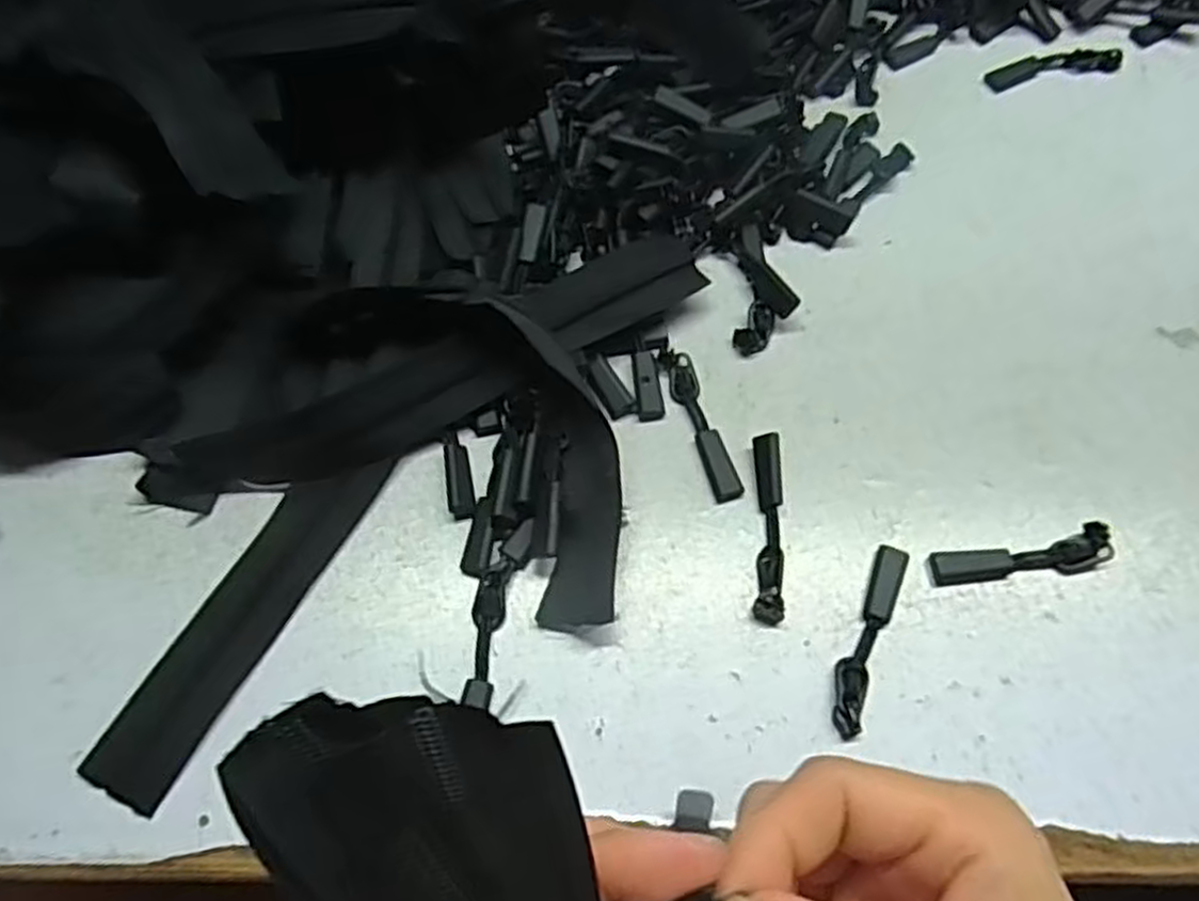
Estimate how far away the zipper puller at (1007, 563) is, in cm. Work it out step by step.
Endpoints: (931, 577), (1111, 541)
Physical span ≈ 5.6 cm
Span in the image = √((1111 − 931)² + (577 − 541)²) = 184 px
Focal length ≈ 850 px
Distance from the camera = focal length × physical span ÷ span in the image = 850 × 5.6 ÷ 184 = 25.9 cm
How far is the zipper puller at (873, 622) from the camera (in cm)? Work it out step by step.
Endpoints: (890, 546), (838, 734)
Physical span ≈ 5.8 cm
Span in the image = √((890 − 838)² + (734 − 546)²) = 195 px
Distance from the camera = focal length × physical span ÷ span in the image = 850 × 5.8 ÷ 195 = 25.3 cm
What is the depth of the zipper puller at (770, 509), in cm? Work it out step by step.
Endpoints: (767, 432), (767, 625)
Physical span ≈ 6.0 cm
Span in the image = 625 − 432 = 193 px
Distance from the camera = focal length × physical span ÷ span in the image = 850 × 6.0 ÷ 193 = 26.4 cm
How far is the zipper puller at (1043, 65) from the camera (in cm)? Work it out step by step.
Endpoints: (983, 80), (1122, 55)
Physical span ≈ 6.0 cm
Span in the image = √((1122 − 983)² + (80 − 55)²) = 141 px
Distance from the camera = focal length × physical span ÷ span in the image = 850 × 6.0 ÷ 141 = 36.2 cm
